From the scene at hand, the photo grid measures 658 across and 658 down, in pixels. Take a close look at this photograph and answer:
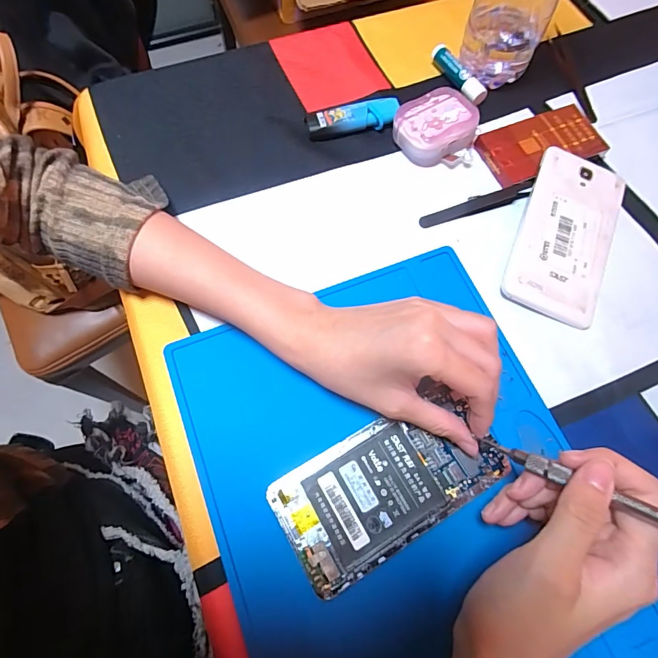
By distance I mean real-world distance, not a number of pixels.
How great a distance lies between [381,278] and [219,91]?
239 mm

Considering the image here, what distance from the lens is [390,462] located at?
10.28 inches

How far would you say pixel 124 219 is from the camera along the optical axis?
265 millimetres

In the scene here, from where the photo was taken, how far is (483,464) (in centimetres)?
25.8

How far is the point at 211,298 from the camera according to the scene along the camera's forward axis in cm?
25.8

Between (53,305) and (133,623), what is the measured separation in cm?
46.8

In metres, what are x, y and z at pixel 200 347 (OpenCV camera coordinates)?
(-0.090, 0.013, 0.287)

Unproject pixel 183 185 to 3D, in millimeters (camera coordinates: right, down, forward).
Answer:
(-119, -117, 336)

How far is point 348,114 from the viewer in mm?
354

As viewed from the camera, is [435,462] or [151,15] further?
[151,15]

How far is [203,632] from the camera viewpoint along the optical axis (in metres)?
0.318

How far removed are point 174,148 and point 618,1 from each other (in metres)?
0.493

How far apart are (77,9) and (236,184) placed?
21.50 inches

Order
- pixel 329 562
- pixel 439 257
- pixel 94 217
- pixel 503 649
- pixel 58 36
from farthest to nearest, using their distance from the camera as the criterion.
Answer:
pixel 58 36, pixel 439 257, pixel 94 217, pixel 329 562, pixel 503 649

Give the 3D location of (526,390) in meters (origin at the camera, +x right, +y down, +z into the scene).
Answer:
(0.137, 0.042, 0.284)

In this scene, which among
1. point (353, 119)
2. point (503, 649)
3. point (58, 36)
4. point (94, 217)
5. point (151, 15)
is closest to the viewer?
point (503, 649)

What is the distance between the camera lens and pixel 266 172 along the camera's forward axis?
341 millimetres

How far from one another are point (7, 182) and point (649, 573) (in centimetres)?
39.0

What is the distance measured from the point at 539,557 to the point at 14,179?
0.356 m

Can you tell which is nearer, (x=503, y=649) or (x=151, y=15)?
(x=503, y=649)

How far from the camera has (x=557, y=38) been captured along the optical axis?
41.9 cm

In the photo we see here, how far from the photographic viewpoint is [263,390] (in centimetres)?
27.9

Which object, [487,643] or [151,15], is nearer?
[487,643]
